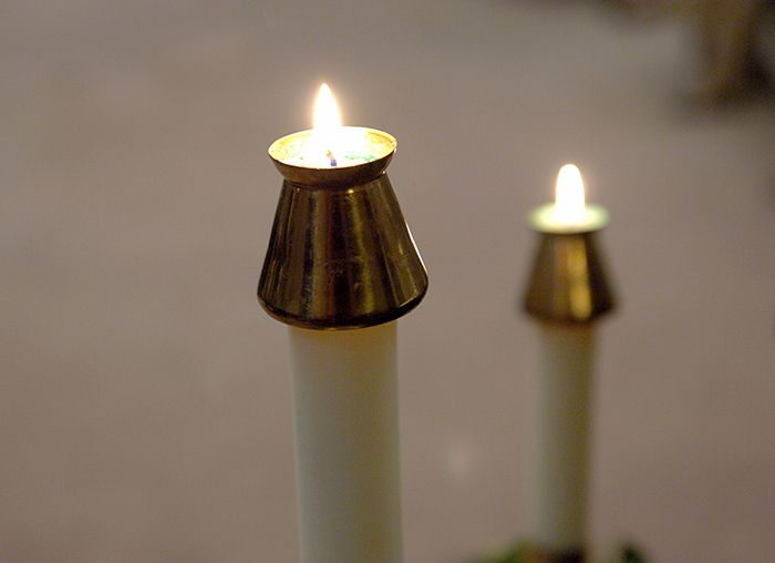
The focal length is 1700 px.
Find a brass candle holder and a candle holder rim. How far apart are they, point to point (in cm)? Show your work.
Brass candle holder: at (340, 241), depth ~ 48.7 cm
Candle holder rim: at (344, 320), depth ~ 47.9 cm
Offset in the image plane ~ 2.3 cm
Depth offset = 48.7 - 47.9 = 0.8 cm
Total distance = sqrt(offset in the image plane**2 + depth offset**2) = sqrt(2.3**2 + 0.8**2) = 2.4 cm
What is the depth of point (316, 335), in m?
0.489
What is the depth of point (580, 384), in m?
0.589
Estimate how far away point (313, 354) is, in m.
0.488
